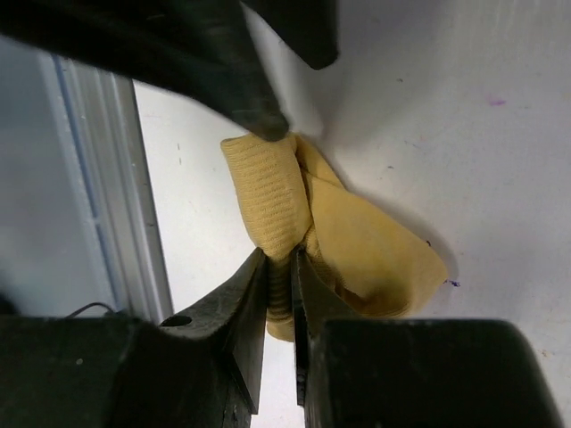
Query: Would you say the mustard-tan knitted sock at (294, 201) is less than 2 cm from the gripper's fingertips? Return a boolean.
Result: False
